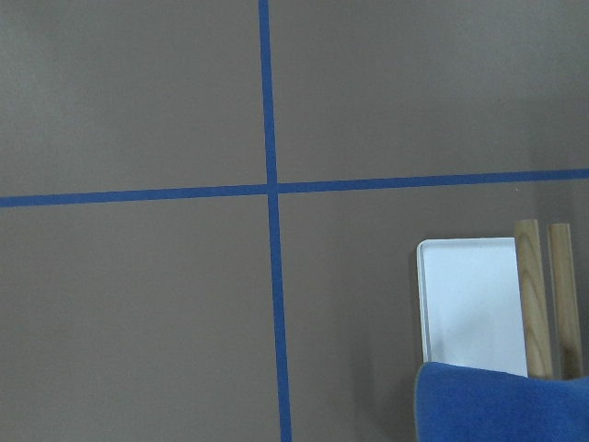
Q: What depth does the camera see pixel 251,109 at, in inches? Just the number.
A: 17.0
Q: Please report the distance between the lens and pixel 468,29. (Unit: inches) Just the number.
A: 17.8
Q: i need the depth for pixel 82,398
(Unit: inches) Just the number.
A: 15.3
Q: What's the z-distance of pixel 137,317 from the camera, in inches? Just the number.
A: 15.7
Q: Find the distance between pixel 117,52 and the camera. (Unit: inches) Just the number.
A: 17.1
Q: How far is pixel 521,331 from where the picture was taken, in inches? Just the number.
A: 15.9
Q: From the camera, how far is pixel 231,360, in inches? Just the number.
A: 15.6
